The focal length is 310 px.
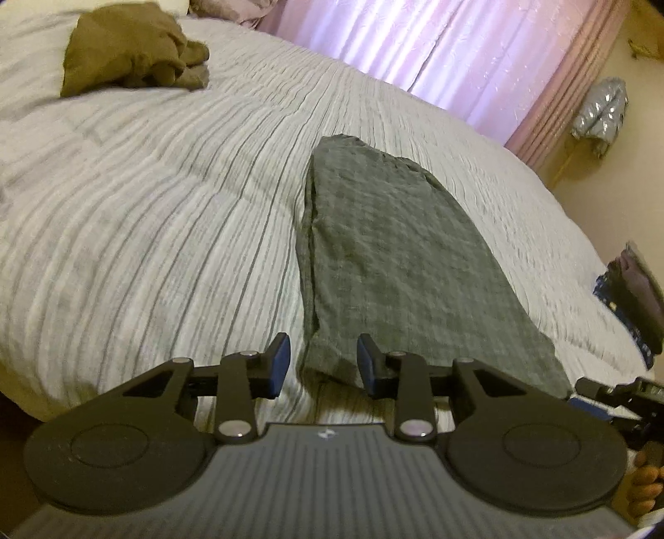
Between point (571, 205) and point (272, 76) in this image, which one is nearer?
point (272, 76)

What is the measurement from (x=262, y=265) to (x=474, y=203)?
0.501 meters

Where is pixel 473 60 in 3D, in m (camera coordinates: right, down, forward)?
(0.946, -1.309, 1.494)

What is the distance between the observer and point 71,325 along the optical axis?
126 millimetres

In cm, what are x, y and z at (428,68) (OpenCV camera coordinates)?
(64.3, -124.0, 158.9)

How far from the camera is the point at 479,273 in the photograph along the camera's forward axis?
1.002 ft

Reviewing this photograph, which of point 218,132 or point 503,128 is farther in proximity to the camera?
point 503,128

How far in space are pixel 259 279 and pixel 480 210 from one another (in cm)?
50.4

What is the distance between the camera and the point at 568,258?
2.107 feet

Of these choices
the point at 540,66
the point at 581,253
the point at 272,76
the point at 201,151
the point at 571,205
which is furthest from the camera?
the point at 571,205

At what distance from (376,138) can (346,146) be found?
23.5 centimetres

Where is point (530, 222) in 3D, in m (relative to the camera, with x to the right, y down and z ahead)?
(0.527, -0.108, 0.663)

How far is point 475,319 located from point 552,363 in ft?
0.361

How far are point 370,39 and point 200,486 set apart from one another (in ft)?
6.731

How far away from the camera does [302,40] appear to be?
152.6cm

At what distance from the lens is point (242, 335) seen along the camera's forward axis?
16.5 cm

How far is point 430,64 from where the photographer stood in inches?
61.67

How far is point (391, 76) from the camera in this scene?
166.0 cm

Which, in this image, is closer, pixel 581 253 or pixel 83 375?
pixel 83 375

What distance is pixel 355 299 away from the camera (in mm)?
204

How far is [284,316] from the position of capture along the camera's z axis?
185 millimetres

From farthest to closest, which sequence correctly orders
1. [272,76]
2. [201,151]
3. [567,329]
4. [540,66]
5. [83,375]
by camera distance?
[540,66] → [272,76] → [567,329] → [201,151] → [83,375]

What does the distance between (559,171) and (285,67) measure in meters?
2.274
